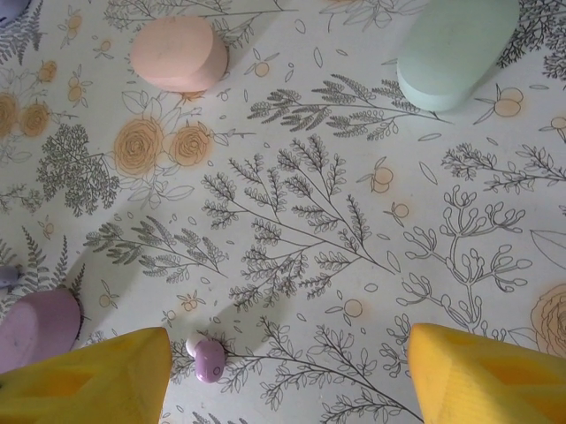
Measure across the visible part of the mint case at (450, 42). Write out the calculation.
Real size ≈ 4.0 cm
Edges: (416, 21), (490, 67)
Size in pixels = √((490 - 416)² + (67 - 21)²) = 87 px
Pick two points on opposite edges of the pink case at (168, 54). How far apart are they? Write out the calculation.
Real size ≈ 6.1 cm
Edges: (130, 54), (227, 54)
Size in pixels = 227 - 130 = 97 px
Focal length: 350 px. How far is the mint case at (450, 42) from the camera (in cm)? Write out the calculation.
Distance from the camera = focal length · real size / size in pixels = 350 · 4.0 / 87 = 16.1 cm
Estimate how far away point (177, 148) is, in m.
0.222
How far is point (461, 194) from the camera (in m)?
0.167
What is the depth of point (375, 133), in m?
0.184
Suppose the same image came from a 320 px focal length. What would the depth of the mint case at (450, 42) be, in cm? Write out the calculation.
Distance from the camera = focal length · real size / size in pixels = 320 · 4.0 / 87 = 14.7 cm
